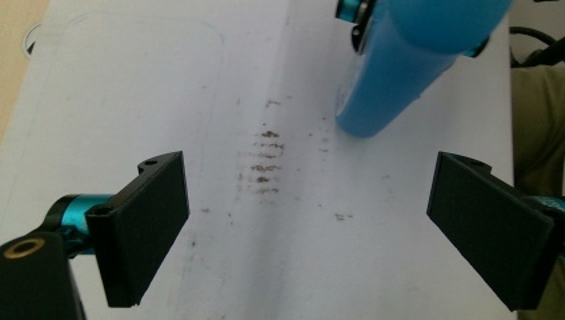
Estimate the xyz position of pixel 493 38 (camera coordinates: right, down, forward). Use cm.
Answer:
(22.2, -12.8, 30.1)

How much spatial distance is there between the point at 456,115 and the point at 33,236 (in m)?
0.324

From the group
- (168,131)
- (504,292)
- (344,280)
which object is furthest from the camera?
(168,131)

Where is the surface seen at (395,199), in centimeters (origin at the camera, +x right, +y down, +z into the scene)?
(10.6, 3.7, 27.1)

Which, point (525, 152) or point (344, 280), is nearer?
point (344, 280)

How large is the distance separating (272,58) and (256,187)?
135 mm

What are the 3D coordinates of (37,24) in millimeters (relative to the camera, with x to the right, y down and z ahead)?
(-281, -156, 330)

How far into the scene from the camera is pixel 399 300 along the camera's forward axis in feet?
0.835

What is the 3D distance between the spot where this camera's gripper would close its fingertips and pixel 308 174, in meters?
0.164

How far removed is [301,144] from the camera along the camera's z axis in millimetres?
282

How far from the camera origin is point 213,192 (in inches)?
10.82

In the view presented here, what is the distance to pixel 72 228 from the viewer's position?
0.072 meters

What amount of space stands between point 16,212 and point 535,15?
3.765ft

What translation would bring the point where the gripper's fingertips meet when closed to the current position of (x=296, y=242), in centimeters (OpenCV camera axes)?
(0.3, 6.8, 15.2)

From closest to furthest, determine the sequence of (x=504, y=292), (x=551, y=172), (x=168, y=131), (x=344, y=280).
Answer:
(x=504, y=292), (x=344, y=280), (x=168, y=131), (x=551, y=172)

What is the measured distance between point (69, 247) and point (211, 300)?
0.709 feet

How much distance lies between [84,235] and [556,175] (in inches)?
20.94

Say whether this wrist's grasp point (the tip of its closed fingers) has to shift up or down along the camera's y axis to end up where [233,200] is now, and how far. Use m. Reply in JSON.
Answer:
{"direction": "down", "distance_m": 0.031}

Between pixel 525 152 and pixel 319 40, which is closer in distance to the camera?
pixel 319 40

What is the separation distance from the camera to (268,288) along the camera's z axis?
0.258 metres

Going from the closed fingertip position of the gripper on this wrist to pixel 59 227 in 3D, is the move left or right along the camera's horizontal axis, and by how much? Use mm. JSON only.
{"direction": "left", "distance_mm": 66}

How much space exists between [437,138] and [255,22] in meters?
0.222

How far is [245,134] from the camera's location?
0.285 meters

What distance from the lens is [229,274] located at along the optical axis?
26.1cm

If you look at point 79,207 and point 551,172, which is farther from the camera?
point 551,172

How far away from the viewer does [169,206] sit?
93mm

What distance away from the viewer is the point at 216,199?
0.274 m
